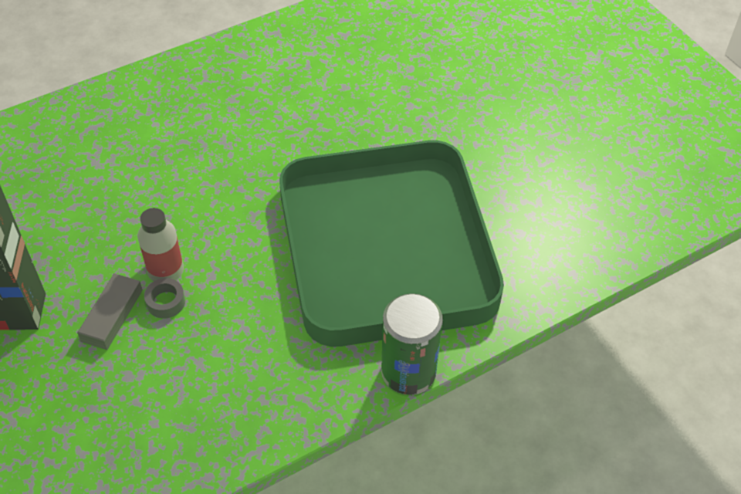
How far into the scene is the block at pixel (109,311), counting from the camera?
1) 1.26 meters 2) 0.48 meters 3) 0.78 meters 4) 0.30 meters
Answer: 1
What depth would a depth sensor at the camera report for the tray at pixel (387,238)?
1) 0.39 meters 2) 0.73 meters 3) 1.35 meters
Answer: 3
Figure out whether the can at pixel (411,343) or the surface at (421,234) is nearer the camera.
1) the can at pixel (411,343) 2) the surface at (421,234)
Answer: 1
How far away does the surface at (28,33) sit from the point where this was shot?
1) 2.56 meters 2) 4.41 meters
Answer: 1
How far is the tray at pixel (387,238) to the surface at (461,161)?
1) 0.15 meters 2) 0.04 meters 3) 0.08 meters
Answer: 1
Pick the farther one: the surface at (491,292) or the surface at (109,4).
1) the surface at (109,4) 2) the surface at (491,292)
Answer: 1
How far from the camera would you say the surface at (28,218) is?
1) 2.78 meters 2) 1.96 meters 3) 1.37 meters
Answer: 3
